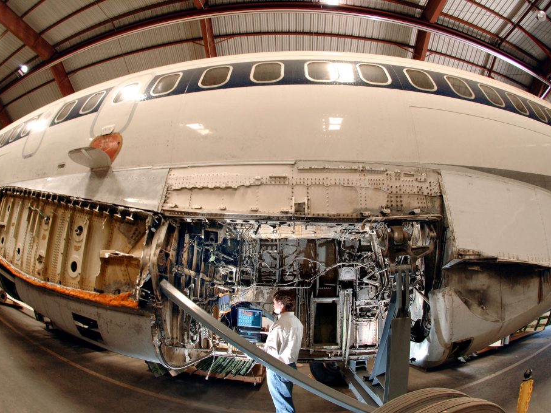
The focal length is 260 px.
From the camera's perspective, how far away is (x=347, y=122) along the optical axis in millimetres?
3474

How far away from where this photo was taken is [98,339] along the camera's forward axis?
11.8ft

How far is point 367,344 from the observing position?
15.5 ft

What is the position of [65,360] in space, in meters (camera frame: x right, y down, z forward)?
(-3.59, 2.63, 4.50)

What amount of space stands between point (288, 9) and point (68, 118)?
7.46 meters

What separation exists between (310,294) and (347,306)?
2.36 ft

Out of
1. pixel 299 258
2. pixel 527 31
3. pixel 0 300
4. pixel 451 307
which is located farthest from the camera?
pixel 527 31

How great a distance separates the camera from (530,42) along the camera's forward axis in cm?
1187

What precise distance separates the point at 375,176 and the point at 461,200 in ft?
3.50

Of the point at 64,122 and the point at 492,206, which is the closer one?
the point at 492,206

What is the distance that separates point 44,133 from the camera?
4690 millimetres

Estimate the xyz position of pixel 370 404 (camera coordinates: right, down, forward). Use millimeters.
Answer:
(1422, 2965, 3961)

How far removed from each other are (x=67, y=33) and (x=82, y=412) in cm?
1443

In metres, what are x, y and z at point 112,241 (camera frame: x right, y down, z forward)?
(-2.12, 0.45, 3.41)

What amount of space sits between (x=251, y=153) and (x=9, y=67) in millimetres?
17435

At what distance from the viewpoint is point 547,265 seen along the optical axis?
323 centimetres

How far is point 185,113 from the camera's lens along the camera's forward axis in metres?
3.74

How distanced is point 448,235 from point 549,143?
257 centimetres

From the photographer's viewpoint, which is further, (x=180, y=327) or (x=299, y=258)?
(x=299, y=258)

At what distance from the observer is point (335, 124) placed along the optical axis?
11.4ft

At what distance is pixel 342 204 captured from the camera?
3.14 meters

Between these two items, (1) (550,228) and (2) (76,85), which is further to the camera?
(2) (76,85)

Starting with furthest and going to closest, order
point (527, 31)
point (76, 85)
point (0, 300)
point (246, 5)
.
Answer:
point (76, 85), point (527, 31), point (246, 5), point (0, 300)
